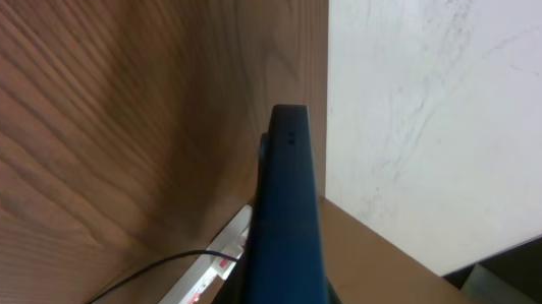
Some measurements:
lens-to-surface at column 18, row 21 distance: 165mm
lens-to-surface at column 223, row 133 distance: 365mm
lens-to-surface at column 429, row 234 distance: 673mm
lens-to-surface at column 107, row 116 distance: 236mm
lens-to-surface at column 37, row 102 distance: 193mm
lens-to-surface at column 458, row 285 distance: 800mm
